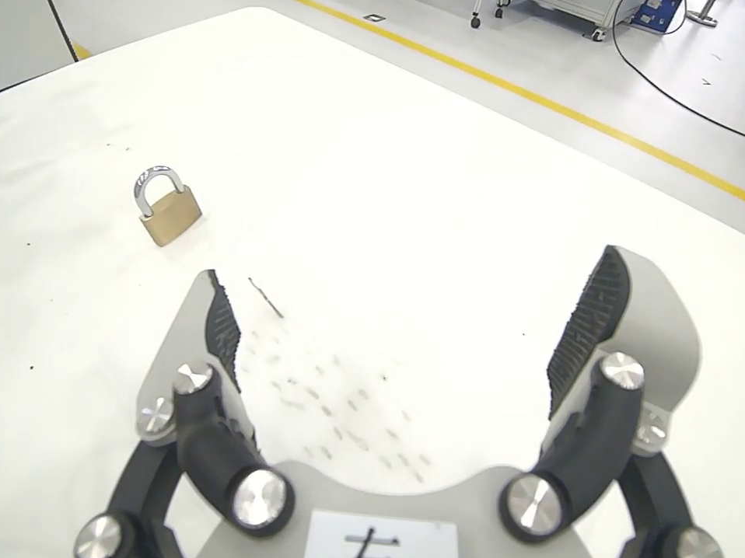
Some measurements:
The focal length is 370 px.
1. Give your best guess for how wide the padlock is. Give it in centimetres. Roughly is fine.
4 centimeters
